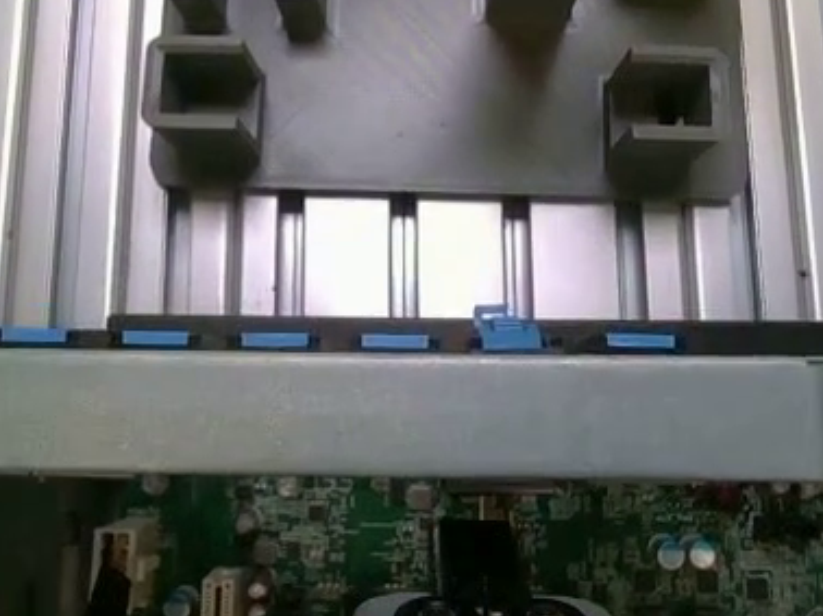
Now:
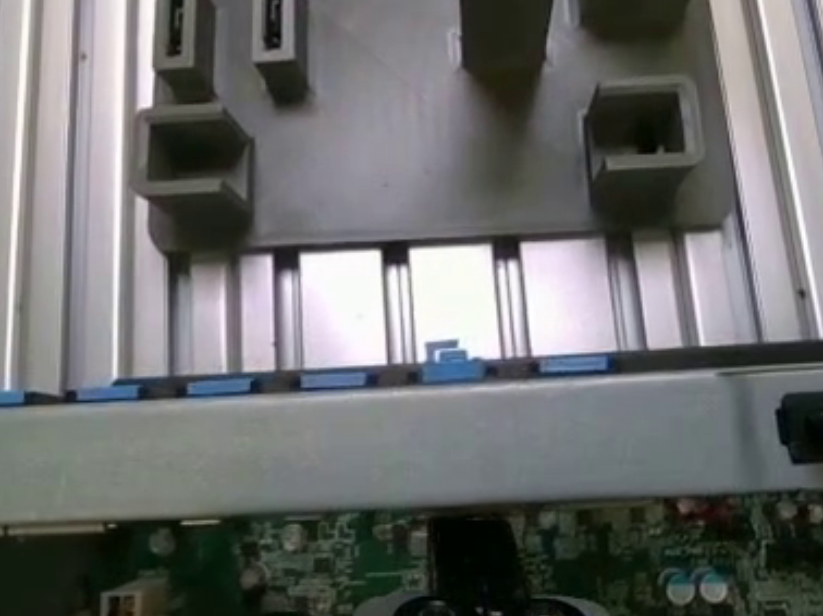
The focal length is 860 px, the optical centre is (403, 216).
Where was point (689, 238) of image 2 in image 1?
[697, 211]
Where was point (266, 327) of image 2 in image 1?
[267, 271]
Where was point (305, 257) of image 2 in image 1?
[311, 202]
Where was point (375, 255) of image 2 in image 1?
[383, 205]
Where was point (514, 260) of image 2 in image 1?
[522, 220]
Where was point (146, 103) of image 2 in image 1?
[155, 30]
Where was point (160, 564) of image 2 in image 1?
[151, 504]
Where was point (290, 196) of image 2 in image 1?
[300, 139]
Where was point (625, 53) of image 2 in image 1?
[650, 21]
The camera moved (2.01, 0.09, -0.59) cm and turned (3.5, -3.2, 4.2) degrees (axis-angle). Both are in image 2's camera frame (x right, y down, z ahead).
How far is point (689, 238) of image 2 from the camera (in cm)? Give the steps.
Same point in image 1: (697, 211)
Lens distortion: small
Corrected for the turn = (697, 211) rotated by (-3.5, 3.2, -4.2) degrees = (753, 240)
Disparity in x = 753 − 689 = 64 px
Pixels from centre = 753 − 403 = 350 px
Depth = (focal length × move right − pixels from centre × move ahead) / disparity = (860 × 2.01 − 350 × (-0.59)) / 64 = (1728.6 − (-206.5)) / 64 = 1935.1 / 64 = 30.2 cm
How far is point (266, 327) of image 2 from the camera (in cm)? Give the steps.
Same point in image 1: (267, 271)
Lens distortion: small
Corrected for the turn = (267, 271) rotated by (-3.5, 3.2, -4.2) degrees = (321, 331)
Disparity in x = 321 − 266 = 55 px
Pixels from centre = 321 − 403 = -82 px
Depth = (focal length × move right − pixels from centre × move ahead) / disparity = (860 × 2.01 − (-82) × (-0.59)) / 55 = (1728.6 − 48.38) / 55 = 1680.22 / 55 = 30.5 cm
